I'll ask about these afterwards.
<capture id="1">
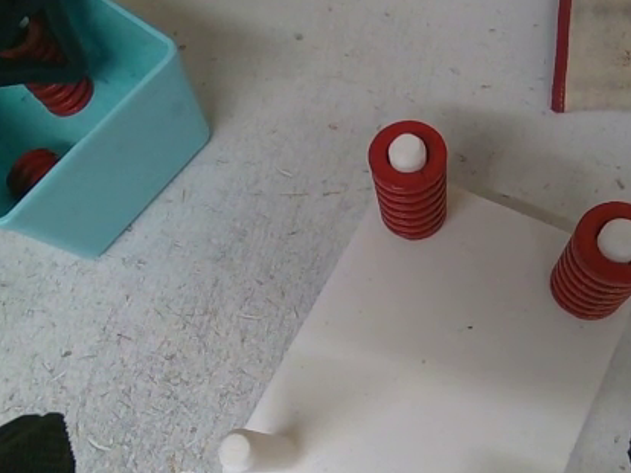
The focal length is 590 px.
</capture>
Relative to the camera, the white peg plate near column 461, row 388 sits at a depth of 239 mm.
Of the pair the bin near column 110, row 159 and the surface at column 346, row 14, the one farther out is the surface at column 346, row 14.
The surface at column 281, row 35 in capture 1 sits 339 mm from the camera.
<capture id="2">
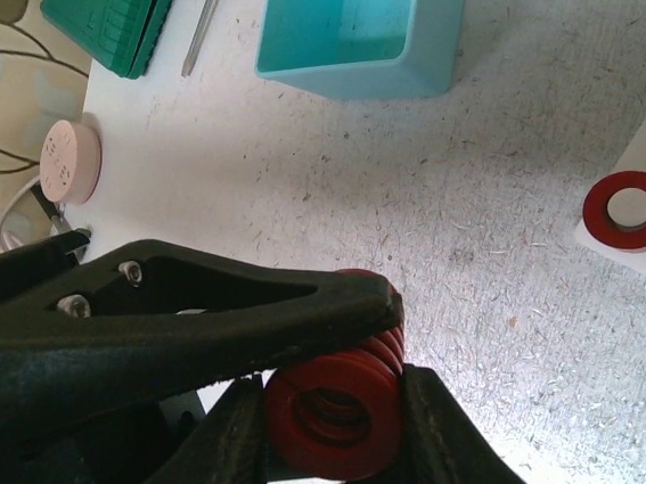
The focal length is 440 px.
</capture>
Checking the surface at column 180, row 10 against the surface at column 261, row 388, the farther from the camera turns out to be the surface at column 180, row 10.
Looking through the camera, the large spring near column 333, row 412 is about 96 mm away.
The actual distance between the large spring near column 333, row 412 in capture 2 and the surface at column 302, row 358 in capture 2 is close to 17 mm.
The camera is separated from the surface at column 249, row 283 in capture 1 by 288 mm.
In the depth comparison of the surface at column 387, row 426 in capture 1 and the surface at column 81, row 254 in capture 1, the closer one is the surface at column 387, row 426 in capture 1.
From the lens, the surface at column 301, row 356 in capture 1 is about 258 mm away.
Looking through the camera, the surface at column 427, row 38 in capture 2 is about 230 mm away.
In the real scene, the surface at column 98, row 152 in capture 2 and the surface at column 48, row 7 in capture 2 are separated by 193 mm, point to point.
